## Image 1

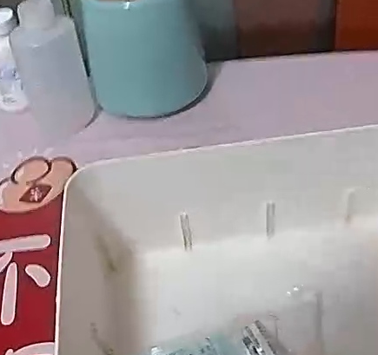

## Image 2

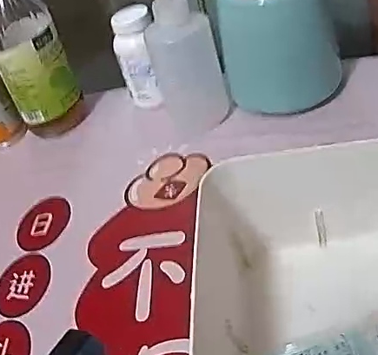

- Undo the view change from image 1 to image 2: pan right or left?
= right
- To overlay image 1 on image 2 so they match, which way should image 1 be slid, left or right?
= right
